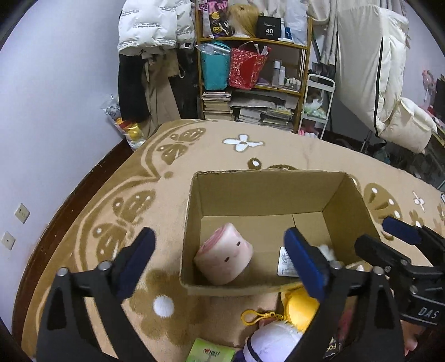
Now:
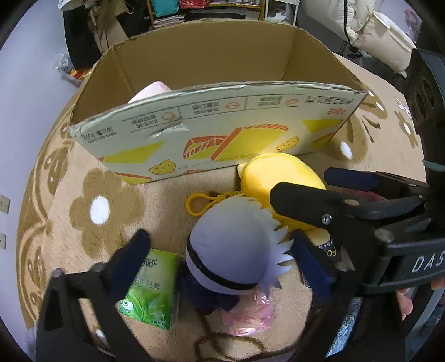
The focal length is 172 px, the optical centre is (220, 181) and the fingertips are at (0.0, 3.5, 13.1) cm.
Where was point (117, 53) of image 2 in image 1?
[198, 181]
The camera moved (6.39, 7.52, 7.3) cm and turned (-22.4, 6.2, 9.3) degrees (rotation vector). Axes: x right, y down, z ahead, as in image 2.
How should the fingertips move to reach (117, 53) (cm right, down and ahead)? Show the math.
Same point in image 1: (198, 181)
Lens distortion: too large to triangulate
Estimated depth: about 13.4 cm
Right of the camera: about -12.3 cm
Down from the camera: about -15.4 cm
From the fingertips = (right, down, depth) - fingertips = (-12.3, -15.4, 13.4) - (0.0, 3.5, 13.1) = (-12.3, -18.9, 0.3) cm
Would closing now pinch that exact spot? no
